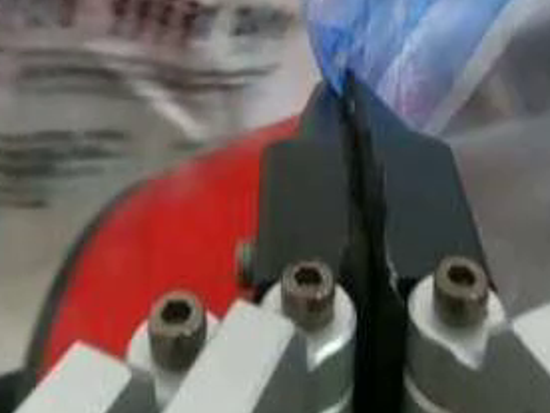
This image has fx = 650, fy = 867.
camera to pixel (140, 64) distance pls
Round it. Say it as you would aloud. Thirty-five centimetres
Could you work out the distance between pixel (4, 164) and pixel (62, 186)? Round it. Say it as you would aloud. Three centimetres
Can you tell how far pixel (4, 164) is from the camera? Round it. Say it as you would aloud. Thirty-two centimetres
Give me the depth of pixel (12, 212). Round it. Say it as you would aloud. Thirty-three centimetres
